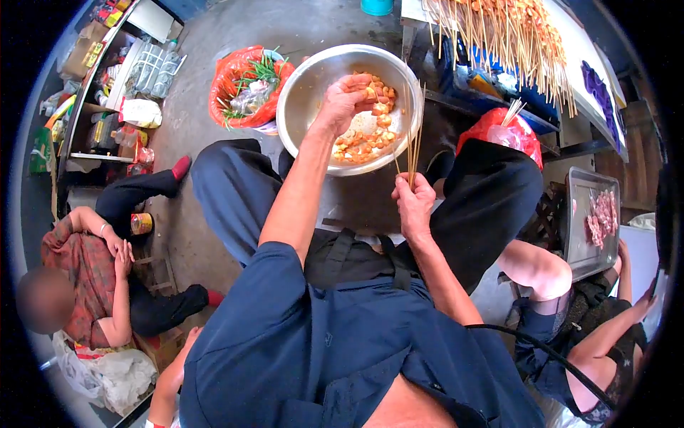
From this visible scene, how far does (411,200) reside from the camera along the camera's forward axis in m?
0.355

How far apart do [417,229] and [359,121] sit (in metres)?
0.320

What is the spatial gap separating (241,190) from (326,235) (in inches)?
7.45

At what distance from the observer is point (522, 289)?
0.351m

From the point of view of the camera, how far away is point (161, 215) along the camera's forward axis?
0.839 m

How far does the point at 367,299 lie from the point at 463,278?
23.7cm

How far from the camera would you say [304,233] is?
0.347 meters

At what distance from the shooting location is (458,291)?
0.330 metres

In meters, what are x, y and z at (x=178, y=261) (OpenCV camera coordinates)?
(-0.807, 0.207, 0.858)

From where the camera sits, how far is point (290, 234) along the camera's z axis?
32.6 centimetres

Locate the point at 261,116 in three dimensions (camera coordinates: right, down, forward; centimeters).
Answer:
(-21.0, -27.3, 50.8)

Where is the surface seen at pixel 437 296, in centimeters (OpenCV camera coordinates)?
(17.0, 13.4, 34.0)

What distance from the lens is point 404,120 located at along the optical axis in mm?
449

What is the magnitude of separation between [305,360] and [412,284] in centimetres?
23.4

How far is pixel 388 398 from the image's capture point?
0.136 metres

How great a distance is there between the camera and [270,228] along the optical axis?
324 millimetres

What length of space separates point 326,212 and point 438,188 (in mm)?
400
